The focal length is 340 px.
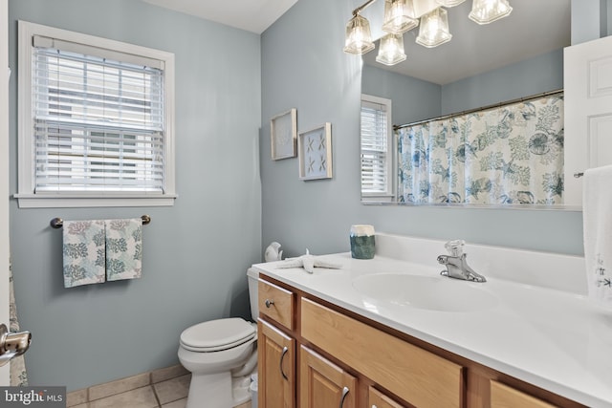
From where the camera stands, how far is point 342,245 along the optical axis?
1.84 meters

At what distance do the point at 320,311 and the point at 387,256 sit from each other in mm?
578

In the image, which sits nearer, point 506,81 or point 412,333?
point 412,333

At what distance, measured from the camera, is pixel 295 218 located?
2234mm

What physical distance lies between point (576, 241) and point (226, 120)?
2154 mm

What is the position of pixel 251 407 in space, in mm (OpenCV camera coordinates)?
(-321, 1187, 1960)

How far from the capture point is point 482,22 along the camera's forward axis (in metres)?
1.21

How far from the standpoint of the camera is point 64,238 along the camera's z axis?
188cm

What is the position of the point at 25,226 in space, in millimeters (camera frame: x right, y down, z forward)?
(-1549, 127, 1855)

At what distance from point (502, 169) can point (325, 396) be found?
942 millimetres

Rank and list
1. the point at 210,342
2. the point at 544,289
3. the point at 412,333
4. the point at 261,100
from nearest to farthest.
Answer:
1. the point at 412,333
2. the point at 544,289
3. the point at 210,342
4. the point at 261,100

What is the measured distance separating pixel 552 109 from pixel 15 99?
8.14 feet

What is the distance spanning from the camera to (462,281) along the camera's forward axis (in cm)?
110

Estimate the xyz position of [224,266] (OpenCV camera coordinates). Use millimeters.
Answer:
(-601, 457, 2473)

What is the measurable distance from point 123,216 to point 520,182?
212 centimetres

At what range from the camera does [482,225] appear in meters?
1.22

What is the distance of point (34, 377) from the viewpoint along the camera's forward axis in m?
1.88

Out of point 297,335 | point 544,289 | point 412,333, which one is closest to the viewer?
point 412,333

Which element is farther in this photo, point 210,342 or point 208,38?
point 208,38

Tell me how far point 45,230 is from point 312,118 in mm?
1665

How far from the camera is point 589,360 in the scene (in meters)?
0.57

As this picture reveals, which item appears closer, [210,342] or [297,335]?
[297,335]

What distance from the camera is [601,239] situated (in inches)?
30.3
